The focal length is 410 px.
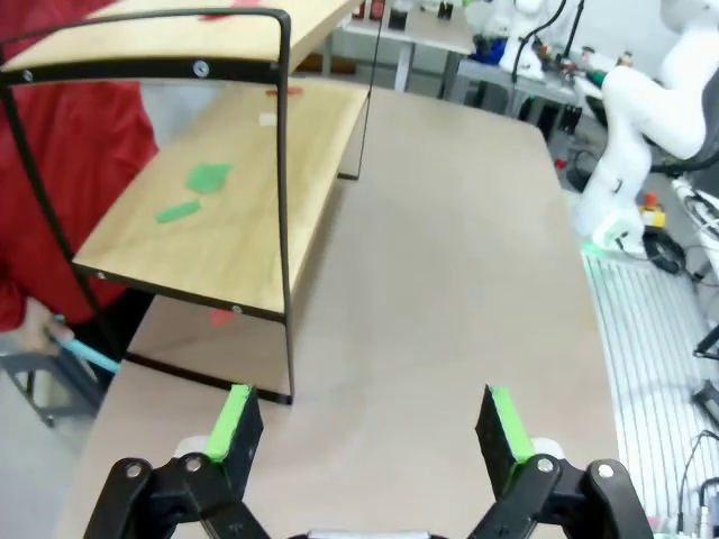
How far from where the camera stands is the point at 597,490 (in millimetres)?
81

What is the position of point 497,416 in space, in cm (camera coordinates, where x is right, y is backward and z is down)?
(4.3, -12.2, 4.5)

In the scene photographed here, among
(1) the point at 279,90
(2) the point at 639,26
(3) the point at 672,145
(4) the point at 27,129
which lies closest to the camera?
(1) the point at 279,90

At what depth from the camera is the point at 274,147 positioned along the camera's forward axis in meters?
0.423

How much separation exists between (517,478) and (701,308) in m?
1.074

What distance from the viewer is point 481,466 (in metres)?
0.383

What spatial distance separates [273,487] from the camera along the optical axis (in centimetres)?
34.6

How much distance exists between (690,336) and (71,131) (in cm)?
122.1

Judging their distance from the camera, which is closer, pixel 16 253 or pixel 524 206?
pixel 16 253

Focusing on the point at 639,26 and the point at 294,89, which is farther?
the point at 639,26

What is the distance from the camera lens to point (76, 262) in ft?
0.949

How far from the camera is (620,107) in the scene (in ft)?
2.198

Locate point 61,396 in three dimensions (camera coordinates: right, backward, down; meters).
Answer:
(-1.063, -1.106, 0.422)

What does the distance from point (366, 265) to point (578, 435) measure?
0.349 metres

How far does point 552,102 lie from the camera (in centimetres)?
211.6

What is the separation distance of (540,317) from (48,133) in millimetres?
689

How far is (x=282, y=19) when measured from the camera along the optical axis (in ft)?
0.448

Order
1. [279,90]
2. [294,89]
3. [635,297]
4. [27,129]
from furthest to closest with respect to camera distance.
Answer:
1. [635,297]
2. [294,89]
3. [27,129]
4. [279,90]

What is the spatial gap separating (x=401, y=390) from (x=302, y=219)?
214 millimetres

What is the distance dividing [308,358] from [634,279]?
2.626 feet

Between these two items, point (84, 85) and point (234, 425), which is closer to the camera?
point (234, 425)

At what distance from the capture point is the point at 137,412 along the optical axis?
371 millimetres

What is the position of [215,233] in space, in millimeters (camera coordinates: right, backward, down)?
(-127, -330, -37)
